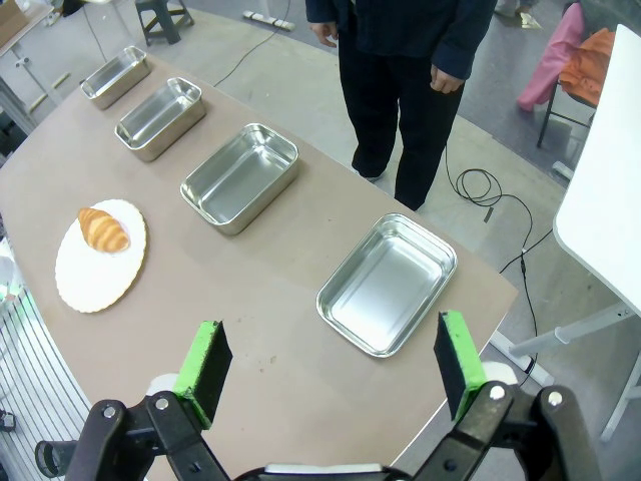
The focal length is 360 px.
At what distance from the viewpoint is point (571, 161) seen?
1.590 m

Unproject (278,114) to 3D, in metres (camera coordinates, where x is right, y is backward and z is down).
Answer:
(-0.228, -1.867, -0.721)

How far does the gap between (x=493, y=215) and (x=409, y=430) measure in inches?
52.50

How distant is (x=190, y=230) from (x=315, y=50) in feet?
6.359

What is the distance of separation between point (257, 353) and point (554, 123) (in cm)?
206.7

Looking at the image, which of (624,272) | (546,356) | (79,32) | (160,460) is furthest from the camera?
(79,32)

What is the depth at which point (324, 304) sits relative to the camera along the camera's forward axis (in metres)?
0.500

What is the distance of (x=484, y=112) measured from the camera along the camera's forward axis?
5.821 feet

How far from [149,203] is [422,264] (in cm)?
49.2

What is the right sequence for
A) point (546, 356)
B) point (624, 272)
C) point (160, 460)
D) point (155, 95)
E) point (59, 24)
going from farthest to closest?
point (59, 24) > point (546, 356) > point (155, 95) > point (624, 272) > point (160, 460)

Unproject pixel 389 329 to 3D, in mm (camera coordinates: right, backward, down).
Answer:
(96, -496, 114)

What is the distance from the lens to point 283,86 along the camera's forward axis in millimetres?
1961

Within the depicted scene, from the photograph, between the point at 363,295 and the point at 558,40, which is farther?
the point at 558,40

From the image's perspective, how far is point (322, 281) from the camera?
1.748 feet

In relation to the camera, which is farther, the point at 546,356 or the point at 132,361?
the point at 546,356

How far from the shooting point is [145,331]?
1.724 ft

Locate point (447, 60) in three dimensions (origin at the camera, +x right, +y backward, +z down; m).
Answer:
(0.284, -0.707, -0.421)

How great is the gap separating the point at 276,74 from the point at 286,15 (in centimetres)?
70.5

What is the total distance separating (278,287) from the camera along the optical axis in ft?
1.754

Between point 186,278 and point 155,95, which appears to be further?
point 155,95

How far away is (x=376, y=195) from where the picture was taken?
1.905 feet

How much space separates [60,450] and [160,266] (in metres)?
0.461

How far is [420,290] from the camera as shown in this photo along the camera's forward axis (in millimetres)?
515
